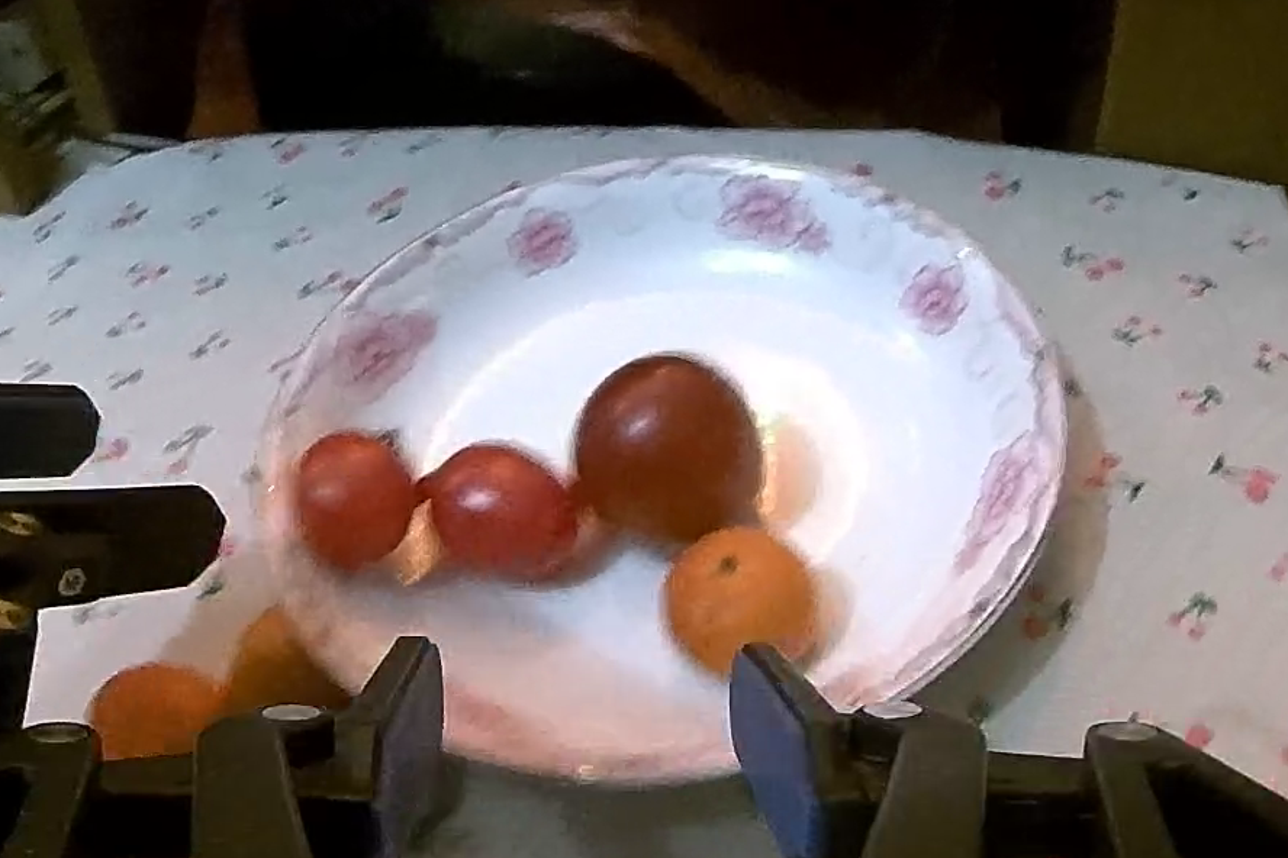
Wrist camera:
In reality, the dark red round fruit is 41 millimetres wide.
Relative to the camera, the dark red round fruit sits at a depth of 220 millimetres.
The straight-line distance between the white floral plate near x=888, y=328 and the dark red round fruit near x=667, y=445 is 82 millimetres.
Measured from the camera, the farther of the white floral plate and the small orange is the white floral plate.
